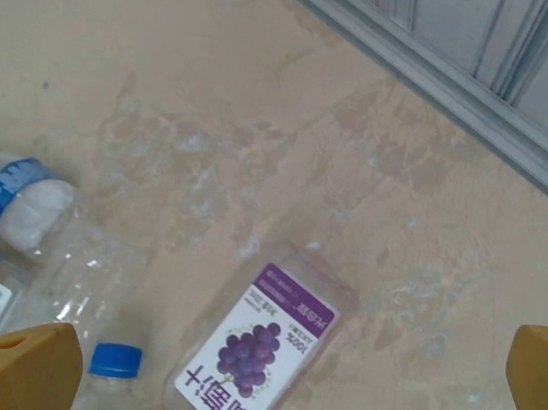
Estimate the physical length of the blue cap at (116, 361) from the picture.
Answer: Maybe 1.1 inches.
Tell me the actual length of the purple label at (306, 309).
Answer: Maybe 2.0 inches.
Measure the width of the purple label at (306, 309) from the image.
Answer: 0.7 inches, roughly.
The blue-capped bottle at (16, 197) or the purple label at (306, 309), farther from camera?
Answer: The farther one is the blue-capped bottle.
